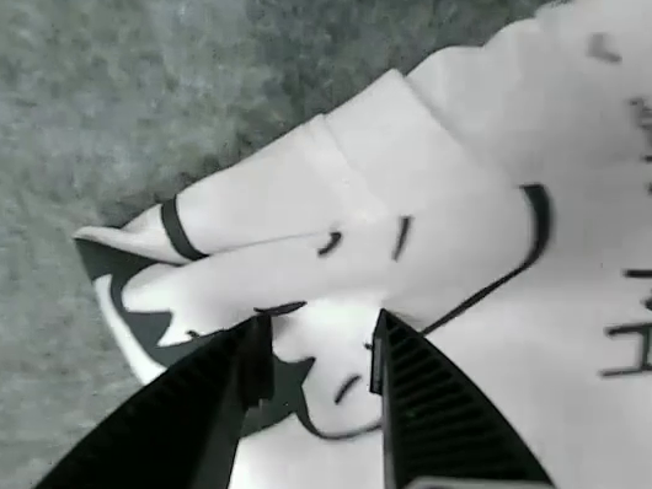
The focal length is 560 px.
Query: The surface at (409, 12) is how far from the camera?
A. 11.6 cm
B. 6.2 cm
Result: A.
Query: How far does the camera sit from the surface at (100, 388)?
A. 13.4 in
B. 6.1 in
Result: B.
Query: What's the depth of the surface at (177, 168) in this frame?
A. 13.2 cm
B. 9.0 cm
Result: A.
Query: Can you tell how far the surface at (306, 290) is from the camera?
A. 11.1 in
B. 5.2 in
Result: B.
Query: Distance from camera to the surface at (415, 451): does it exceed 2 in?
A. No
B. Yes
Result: B.
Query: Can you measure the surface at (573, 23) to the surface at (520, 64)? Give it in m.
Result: 0.012 m
